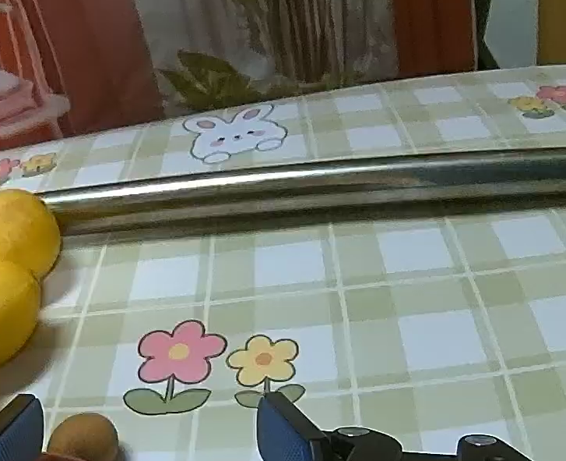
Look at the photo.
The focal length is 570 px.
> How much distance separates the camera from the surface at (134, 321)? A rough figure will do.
28 centimeters
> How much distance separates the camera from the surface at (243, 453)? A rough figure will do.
21 centimeters
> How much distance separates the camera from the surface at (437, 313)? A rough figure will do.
26 centimeters
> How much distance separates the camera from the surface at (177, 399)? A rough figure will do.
24 centimeters
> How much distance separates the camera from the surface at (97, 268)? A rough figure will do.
32 centimeters
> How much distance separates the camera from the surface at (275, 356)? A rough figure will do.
25 centimeters
